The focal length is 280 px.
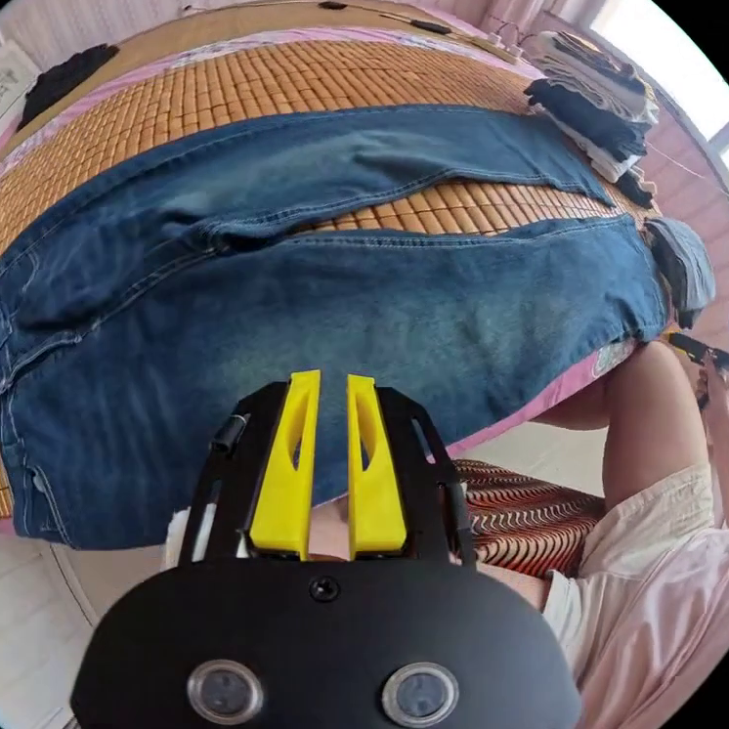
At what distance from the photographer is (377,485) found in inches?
2.90

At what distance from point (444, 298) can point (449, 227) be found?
12.1cm

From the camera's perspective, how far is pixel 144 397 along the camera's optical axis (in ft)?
0.735

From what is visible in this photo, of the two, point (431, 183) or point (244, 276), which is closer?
point (244, 276)

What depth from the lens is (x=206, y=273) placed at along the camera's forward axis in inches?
9.32

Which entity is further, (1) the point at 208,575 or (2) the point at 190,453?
(2) the point at 190,453

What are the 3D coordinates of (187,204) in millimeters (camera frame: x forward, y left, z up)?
(261, 213, 202)

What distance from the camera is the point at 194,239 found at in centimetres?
22.8

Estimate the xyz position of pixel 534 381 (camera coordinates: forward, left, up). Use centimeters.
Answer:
(31.2, -21.4, -2.0)

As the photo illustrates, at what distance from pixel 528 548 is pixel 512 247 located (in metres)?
0.425

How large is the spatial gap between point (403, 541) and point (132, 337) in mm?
309

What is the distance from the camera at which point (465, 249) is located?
0.331 metres

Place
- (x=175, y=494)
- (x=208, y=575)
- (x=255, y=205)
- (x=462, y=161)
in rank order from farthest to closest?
(x=462, y=161)
(x=255, y=205)
(x=175, y=494)
(x=208, y=575)

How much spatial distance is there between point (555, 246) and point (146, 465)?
636 millimetres

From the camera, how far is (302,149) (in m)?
0.321

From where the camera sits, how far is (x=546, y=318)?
0.341 metres

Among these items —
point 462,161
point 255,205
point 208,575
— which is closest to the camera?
point 208,575

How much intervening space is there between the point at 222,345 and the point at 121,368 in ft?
0.401

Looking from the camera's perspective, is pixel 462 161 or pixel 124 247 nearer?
pixel 124 247

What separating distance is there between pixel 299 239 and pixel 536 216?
40.9 centimetres

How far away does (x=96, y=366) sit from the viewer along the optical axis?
211mm

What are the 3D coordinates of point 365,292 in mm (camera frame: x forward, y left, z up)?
(290, -2, 77)

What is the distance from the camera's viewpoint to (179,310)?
0.764 ft
